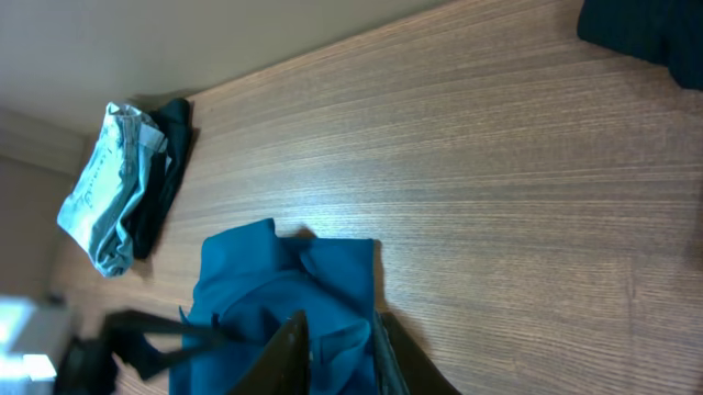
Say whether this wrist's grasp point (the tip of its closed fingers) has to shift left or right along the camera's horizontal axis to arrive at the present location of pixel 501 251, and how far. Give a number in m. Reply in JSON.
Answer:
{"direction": "right", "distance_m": 0.136}

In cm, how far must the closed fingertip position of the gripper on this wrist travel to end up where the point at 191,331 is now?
22.4

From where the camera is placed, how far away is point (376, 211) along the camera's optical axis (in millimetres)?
393

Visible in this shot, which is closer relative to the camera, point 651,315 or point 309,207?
point 651,315

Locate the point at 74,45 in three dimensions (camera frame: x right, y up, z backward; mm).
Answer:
(-413, 228, -532)

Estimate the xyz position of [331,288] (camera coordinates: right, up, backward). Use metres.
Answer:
(-0.018, -0.099, -0.386)

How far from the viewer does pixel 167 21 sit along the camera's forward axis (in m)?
0.47

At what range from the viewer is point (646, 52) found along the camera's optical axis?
0.27m

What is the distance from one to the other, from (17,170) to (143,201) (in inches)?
19.55

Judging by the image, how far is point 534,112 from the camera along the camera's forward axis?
327mm

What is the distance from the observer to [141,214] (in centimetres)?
59.9

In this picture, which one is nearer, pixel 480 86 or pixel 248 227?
pixel 480 86

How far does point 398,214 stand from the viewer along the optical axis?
378 millimetres

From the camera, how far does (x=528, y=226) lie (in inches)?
12.11

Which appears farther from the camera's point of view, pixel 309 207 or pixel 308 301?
pixel 309 207

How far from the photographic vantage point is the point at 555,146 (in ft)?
1.02

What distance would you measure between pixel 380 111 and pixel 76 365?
0.36m

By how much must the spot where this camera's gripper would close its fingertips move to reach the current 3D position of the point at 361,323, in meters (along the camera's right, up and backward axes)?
(0.014, -0.087, -0.246)

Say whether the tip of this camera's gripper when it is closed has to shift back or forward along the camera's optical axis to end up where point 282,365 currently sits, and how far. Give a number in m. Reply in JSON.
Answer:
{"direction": "back", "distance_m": 0.032}

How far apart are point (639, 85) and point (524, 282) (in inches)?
7.34

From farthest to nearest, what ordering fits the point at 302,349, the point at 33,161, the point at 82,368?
the point at 33,161 → the point at 82,368 → the point at 302,349

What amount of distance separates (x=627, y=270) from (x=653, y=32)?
0.574 ft

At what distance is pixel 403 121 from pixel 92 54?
50.3 cm

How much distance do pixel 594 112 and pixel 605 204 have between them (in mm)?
80

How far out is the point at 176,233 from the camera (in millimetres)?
592

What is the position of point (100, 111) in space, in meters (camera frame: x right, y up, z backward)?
(-0.544, 0.188, -0.776)

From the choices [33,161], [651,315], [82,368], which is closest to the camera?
[82,368]
